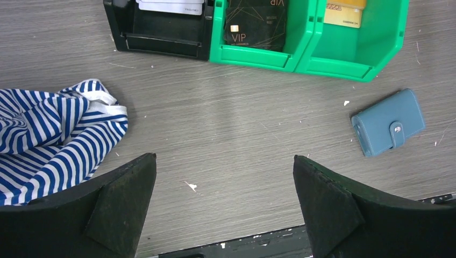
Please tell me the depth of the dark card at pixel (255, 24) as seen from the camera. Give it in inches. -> Roughly 13.1 inches.
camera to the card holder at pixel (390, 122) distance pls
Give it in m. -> That's 0.362 meters.
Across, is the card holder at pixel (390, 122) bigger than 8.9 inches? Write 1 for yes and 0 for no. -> 0
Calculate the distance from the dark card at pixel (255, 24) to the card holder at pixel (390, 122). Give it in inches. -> It's about 10.2 inches.
